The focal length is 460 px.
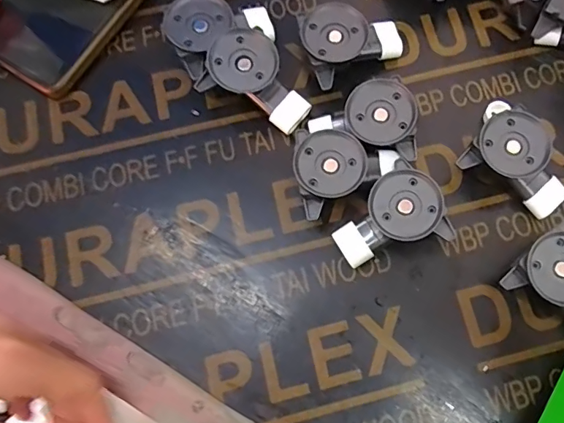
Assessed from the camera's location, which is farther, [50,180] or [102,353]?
[50,180]

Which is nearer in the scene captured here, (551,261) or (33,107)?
(551,261)

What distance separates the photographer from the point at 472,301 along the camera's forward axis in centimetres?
26.3

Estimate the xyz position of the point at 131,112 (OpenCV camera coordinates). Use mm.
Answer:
(-97, -64, 332)

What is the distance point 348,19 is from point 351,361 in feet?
0.705

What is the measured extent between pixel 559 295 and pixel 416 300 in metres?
0.082

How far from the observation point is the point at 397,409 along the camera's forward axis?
9.78 inches

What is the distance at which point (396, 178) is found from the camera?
26.6 cm

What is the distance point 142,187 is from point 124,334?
0.309 ft

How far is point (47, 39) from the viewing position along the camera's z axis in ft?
1.333

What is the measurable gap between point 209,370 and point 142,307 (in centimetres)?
5.7

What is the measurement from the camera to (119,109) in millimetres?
334

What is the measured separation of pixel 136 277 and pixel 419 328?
0.580 feet

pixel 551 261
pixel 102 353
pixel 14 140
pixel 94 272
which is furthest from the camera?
pixel 14 140

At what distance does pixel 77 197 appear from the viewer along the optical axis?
319mm

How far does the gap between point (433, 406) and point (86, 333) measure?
208 mm

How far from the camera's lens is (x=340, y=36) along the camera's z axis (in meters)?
0.308

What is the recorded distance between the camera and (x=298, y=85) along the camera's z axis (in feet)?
1.076

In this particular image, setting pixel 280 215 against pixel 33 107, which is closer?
pixel 280 215

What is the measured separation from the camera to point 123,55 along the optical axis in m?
0.350

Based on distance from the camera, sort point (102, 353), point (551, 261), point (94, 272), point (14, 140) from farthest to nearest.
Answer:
point (14, 140), point (94, 272), point (102, 353), point (551, 261)

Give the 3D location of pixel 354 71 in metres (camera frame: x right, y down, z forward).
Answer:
(0.051, -0.094, 0.320)

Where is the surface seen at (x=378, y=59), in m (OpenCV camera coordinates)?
(0.066, -0.102, 0.317)
